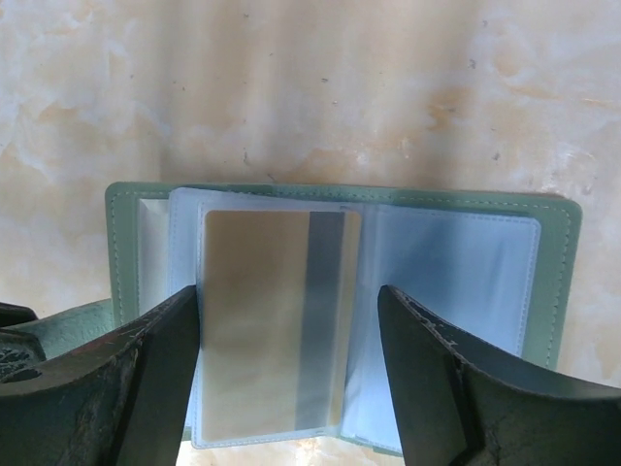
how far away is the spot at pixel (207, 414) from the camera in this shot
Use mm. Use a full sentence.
Seen from the camera, the spot at pixel (207, 414) lies at a depth of 142 mm.
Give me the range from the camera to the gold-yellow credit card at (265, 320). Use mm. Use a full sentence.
The estimated depth of the gold-yellow credit card at (265, 320) from the camera is 142 mm.
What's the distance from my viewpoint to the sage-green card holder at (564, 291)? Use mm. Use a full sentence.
The camera sees the sage-green card holder at (564, 291) at a depth of 142 mm.
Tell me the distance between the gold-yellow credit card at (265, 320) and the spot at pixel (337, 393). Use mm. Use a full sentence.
The direct distance between the gold-yellow credit card at (265, 320) and the spot at pixel (337, 393) works out to 41 mm.
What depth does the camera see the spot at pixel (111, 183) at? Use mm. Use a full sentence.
From the viewpoint of this photo, the spot at pixel (111, 183) is 175 mm away.
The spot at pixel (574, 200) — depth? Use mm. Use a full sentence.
The spot at pixel (574, 200) has a depth from the camera of 136 mm.
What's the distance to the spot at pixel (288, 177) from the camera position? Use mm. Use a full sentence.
Relative to the camera, the spot at pixel (288, 177) sits at a depth of 156 mm.
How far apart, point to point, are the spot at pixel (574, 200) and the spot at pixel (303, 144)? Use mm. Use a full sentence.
From the spot at pixel (574, 200) to the spot at pixel (303, 144) it is 92 mm.
